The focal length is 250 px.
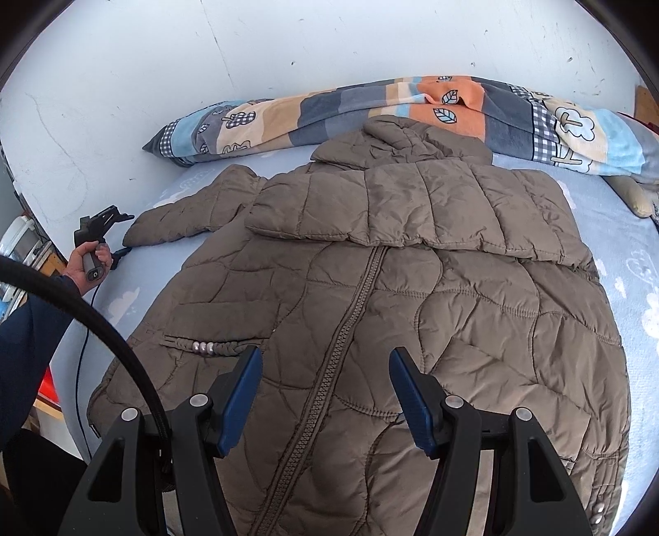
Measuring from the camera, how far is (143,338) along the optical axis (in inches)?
9.36

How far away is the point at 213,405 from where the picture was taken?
2.89 inches

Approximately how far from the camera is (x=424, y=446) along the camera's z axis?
0.07 metres

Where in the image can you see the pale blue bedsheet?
[634,256]

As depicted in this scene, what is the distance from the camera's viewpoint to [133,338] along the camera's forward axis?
9.50 inches

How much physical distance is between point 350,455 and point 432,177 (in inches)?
11.61

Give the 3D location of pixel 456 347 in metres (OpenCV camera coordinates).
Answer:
(0.090, 0.043, 0.152)

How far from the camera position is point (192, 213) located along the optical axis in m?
0.41

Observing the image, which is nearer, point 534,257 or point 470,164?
point 534,257

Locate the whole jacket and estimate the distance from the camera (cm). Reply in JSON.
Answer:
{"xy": [391, 289], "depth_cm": 20.2}

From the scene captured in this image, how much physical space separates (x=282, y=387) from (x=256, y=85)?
1285 mm

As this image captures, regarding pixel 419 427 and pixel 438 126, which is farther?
pixel 438 126

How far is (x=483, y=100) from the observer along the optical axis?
13.96 inches

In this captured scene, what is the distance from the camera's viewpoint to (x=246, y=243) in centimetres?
29.5

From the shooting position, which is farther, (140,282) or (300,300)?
(140,282)

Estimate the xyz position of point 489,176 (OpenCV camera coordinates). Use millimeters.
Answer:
(210, -137, 252)

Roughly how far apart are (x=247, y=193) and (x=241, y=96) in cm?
103.7

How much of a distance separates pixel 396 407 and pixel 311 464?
0.06m

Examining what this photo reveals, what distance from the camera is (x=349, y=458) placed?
0.407ft
